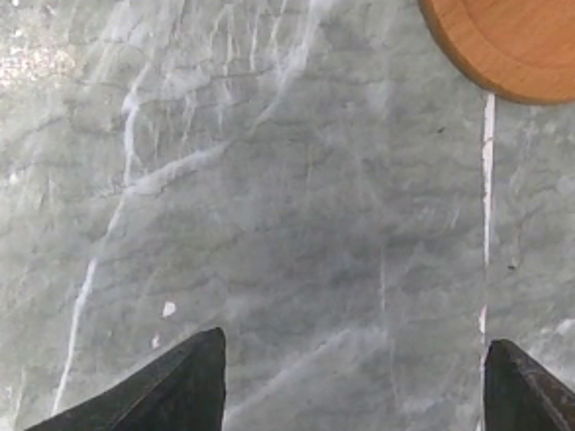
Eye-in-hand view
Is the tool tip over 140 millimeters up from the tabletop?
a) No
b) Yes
a)

